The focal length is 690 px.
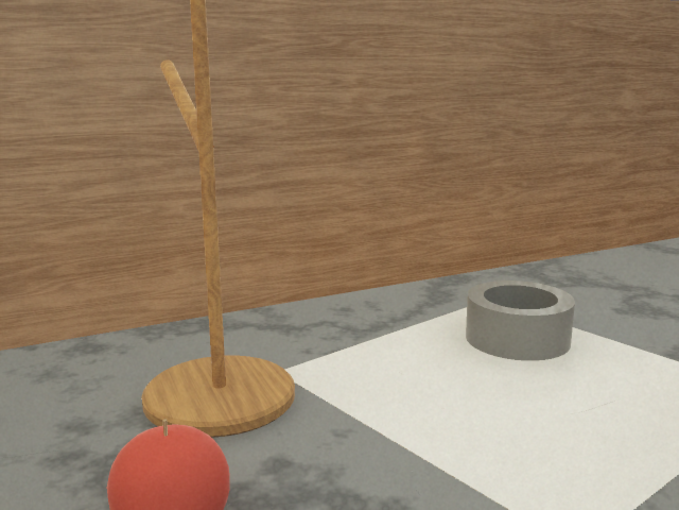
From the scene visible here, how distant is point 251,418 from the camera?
0.554 m

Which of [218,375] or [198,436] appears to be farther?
[218,375]

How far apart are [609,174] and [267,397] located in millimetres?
973

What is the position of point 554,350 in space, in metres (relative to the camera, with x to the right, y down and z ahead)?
(0.214, 0.095, 0.687)

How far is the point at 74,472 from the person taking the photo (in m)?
0.504

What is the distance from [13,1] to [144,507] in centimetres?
66.7

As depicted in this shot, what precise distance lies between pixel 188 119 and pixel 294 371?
255mm

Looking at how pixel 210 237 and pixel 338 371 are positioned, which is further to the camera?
pixel 338 371

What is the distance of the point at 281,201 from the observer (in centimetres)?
102.8

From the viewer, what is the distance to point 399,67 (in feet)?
3.481

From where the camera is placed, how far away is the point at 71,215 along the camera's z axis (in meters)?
0.901

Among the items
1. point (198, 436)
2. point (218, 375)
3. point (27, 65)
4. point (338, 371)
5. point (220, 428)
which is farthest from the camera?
point (27, 65)

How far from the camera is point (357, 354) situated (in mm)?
700

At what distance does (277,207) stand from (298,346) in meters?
0.353

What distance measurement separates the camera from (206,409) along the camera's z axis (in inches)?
22.21

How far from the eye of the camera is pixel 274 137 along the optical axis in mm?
999

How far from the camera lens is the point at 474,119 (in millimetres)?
1147

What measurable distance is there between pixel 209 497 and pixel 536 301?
1.516ft

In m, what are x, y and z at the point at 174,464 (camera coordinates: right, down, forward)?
(-0.097, 0.123, 0.403)

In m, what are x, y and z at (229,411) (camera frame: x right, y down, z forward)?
(-0.089, 0.127, 0.561)

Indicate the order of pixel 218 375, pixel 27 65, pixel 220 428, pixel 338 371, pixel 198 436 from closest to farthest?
1. pixel 198 436
2. pixel 220 428
3. pixel 218 375
4. pixel 338 371
5. pixel 27 65

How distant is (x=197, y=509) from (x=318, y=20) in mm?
758
